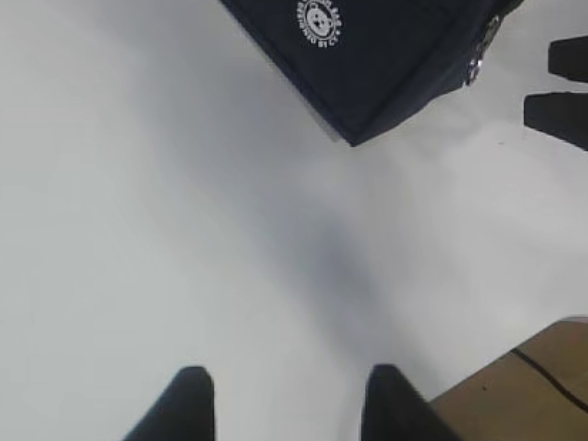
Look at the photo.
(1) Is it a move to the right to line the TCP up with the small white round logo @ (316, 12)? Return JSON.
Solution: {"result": true}
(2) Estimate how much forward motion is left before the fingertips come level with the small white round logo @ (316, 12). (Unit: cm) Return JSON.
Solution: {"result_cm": 36.4}
